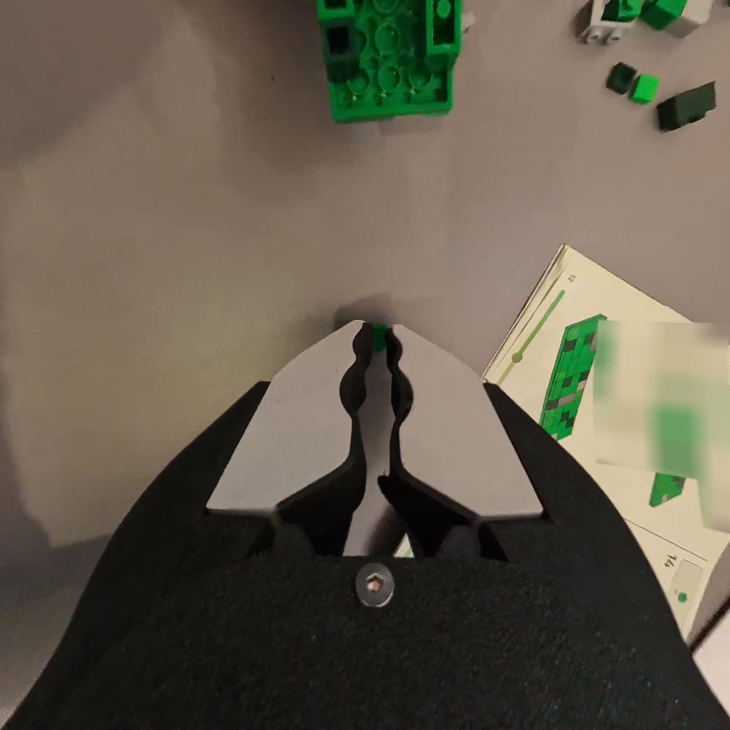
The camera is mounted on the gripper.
how far away is the spot at pixel 277,34 from the camera in this shot The camera is 4.7 inches from the spot at pixel 277,34.
how far away is the spot at pixel 655,305 from the camera in this shot I'd estimate 5.9 inches.
What's the range from the camera to the spot at pixel 484,319? Roughly 6.0 inches from the viewpoint.
